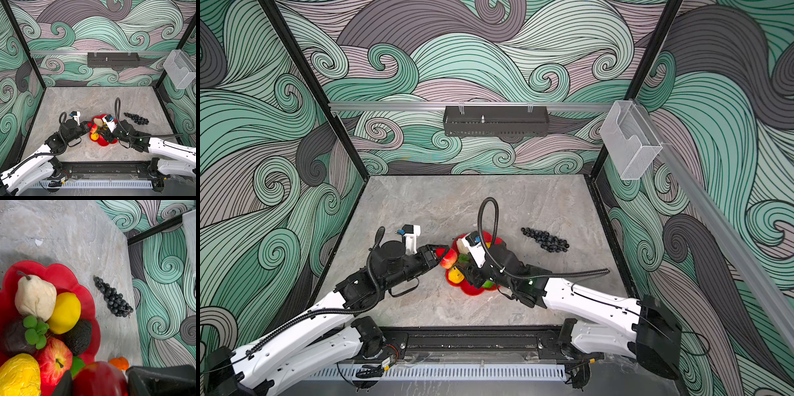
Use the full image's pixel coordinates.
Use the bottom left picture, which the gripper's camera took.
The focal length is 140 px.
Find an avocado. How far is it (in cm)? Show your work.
Pixel: (78, 337)
Edge pixels: (72, 327), (88, 347)
Size in the image = sqrt((88 - 72)^2 + (347 - 327)^2) = 26 px
Physical size: about 5.3 cm
Distance from the camera = focal length * physical size / size in the image = 140 * 5.3 / 26 = 28.5 cm
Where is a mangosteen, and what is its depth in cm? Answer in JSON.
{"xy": [14, 339], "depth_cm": 19.4}
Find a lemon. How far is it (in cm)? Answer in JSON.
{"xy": [65, 312], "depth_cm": 27.1}
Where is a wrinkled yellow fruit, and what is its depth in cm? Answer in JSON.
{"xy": [15, 379], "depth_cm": 16.8}
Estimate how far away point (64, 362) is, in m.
0.233
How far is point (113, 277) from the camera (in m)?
0.596
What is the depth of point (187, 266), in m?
0.697
